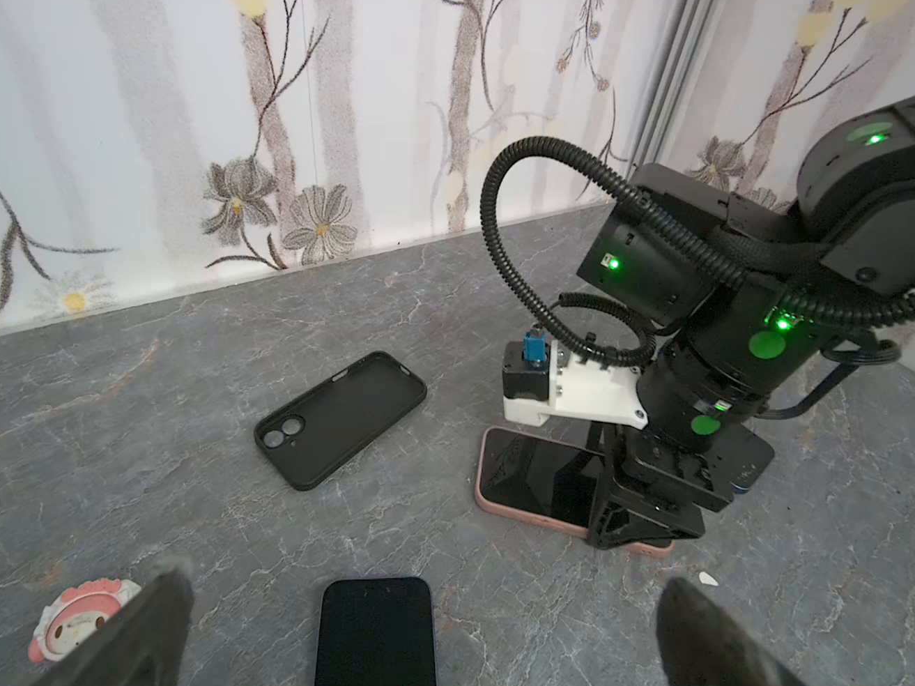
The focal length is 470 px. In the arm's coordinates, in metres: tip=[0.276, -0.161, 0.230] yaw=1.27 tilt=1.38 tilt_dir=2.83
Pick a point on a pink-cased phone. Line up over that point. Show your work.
Pink-cased phone: at (525, 477)
Where the gripper would land: below the image
Gap right in the image ≈ 0.102 m
Gap up in the image ≈ 0.184 m
Image right, in the arm's axes = (cos(yaw), sin(yaw)) = (cos(1.27), sin(1.27)) = (0.296, 0.955)
Image up, in the arm's axes = (-sin(yaw), cos(yaw)) = (-0.955, 0.296)
Move = gap right * image right + gap up * image up = 0.102 * (0.296, 0.955) + 0.184 * (-0.955, 0.296) = (-0.146, 0.152) m
Target = tip + move = (0.276, -0.161) + (-0.146, 0.152) = (0.130, -0.009) m
Distance to move = sqrt((-0.146)^2 + 0.152^2) = 0.211 m
Already lined up (within 0.02 m)? 0.211 >= 0.02, so no
